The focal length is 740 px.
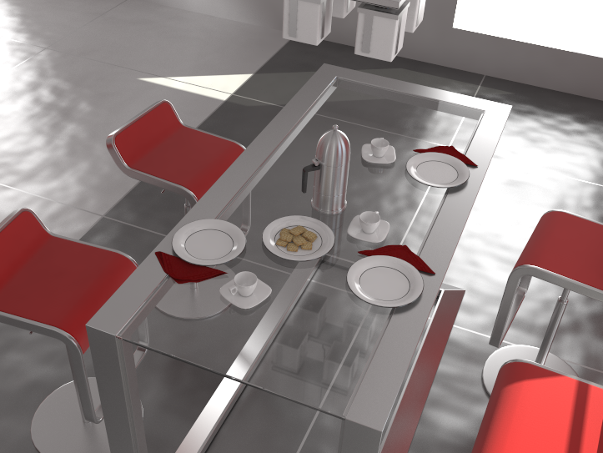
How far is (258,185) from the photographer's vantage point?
2.41 metres

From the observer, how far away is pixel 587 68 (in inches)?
200

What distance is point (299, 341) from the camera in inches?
73.9

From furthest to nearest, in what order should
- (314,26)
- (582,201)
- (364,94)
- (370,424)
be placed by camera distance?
1. (582,201)
2. (364,94)
3. (314,26)
4. (370,424)

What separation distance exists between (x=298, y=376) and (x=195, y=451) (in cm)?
111

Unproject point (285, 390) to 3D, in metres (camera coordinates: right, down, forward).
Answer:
(-0.04, 0.39, 1.75)

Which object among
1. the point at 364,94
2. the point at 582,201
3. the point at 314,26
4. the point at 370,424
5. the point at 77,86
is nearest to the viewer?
the point at 370,424

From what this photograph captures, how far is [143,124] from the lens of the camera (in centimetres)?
303

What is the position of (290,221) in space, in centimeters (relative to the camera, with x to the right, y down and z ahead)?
(-3, -2, 226)

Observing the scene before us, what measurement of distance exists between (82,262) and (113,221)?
1.40m

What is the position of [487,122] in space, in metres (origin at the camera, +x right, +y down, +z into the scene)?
(0.71, -0.40, 2.82)

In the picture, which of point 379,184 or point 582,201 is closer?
point 379,184

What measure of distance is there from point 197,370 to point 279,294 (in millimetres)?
1203

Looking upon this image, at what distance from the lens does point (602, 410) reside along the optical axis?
208 cm

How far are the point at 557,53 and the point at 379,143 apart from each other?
305 cm

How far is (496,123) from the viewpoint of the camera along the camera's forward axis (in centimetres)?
281

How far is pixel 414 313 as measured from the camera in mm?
1980

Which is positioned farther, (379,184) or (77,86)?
(77,86)

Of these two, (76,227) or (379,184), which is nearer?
(379,184)

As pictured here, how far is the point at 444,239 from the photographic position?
7.33 ft

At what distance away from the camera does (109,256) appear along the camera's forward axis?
8.19ft

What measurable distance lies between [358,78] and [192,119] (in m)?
1.89

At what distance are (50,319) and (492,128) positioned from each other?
1704 mm
